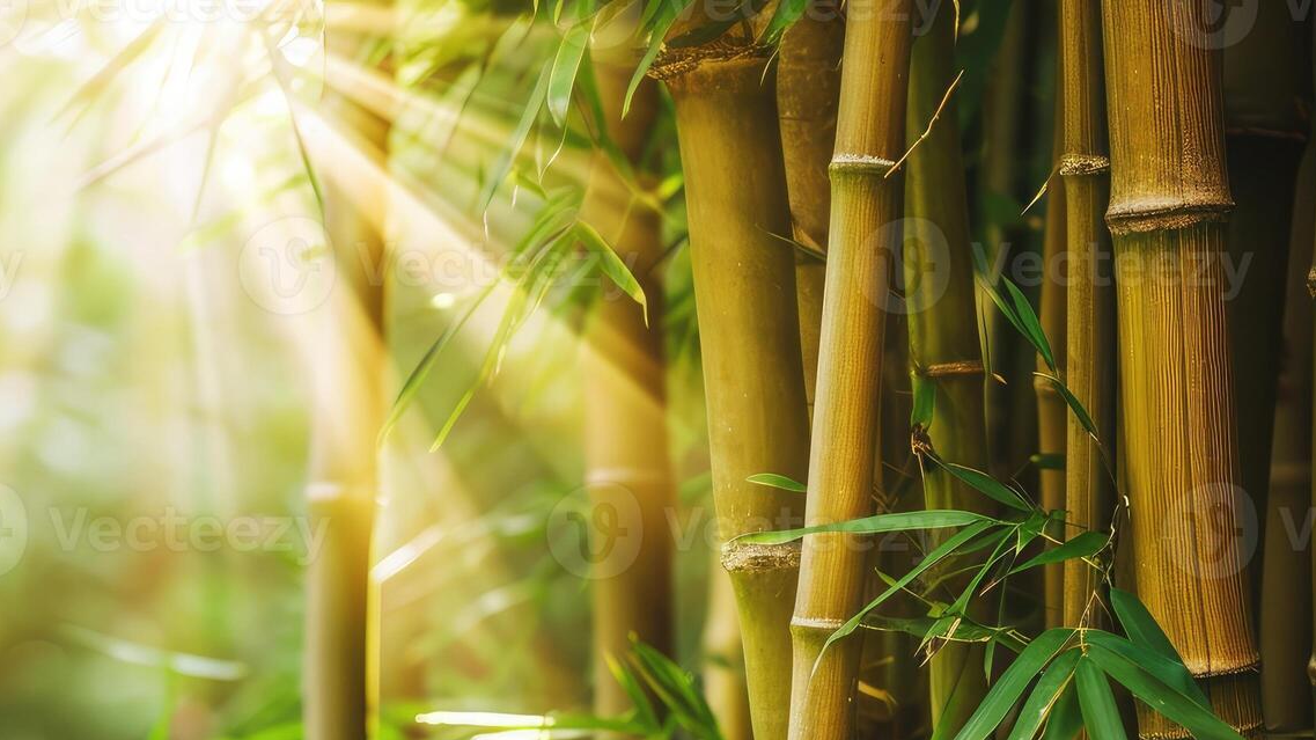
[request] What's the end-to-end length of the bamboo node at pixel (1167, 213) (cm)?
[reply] about 7.5 centimeters
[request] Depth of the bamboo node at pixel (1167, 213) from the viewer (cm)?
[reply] about 116.7 centimeters
